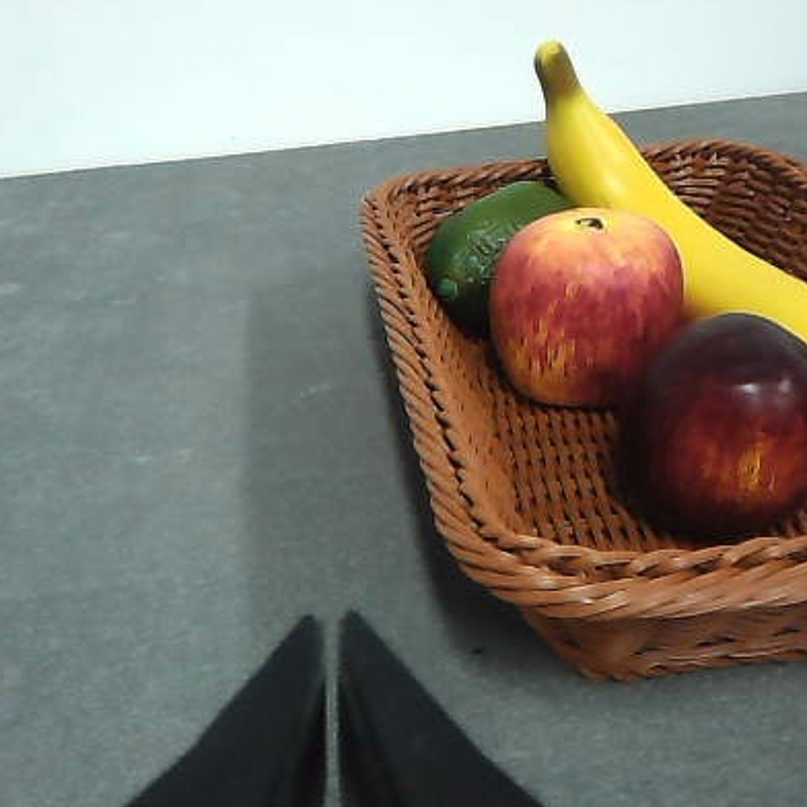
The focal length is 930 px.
Prompt: Is it untrue that the green fruit at (466, 250) is not left of the red-orange apple-like fruit at (589, 276)?
Response: Yes

Prompt: Once the image is turned upside down by a half-turn rotation, is the green fruit at (466, 250) on the right or left of the red-orange apple-like fruit at (589, 276)?
Response: Right

Prompt: Would the yellow banana have to move rightward in the picture to reach its centre?
Response: No

Prompt: With columns numbered from the right edge, is the column shift that would bring the yellow banana to the centre negative or positive?
Response: Positive

